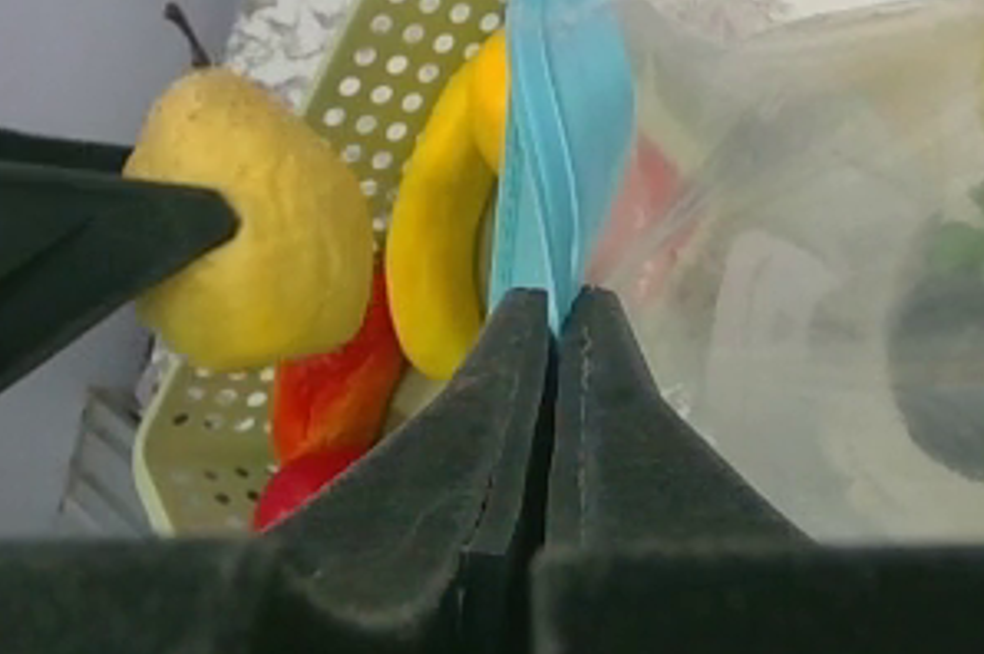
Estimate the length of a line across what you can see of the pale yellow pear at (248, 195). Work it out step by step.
Real span: about 8.1 cm
Edge pixels: (240, 75), (261, 365)
Apparent span = sqrt((261 - 240)^2 + (365 - 75)^2) = 291 px
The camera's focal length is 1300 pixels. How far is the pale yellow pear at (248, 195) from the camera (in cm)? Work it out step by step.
Distance = focal length * real span / apparent span = 1300 * 8.1 / 291 = 36.2 cm
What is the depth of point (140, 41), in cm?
76.5
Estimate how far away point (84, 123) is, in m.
0.753
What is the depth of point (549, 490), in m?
0.094
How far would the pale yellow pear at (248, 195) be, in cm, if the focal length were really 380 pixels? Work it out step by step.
Distance = focal length * real span / apparent span = 380 * 8.1 / 291 = 10.6 cm
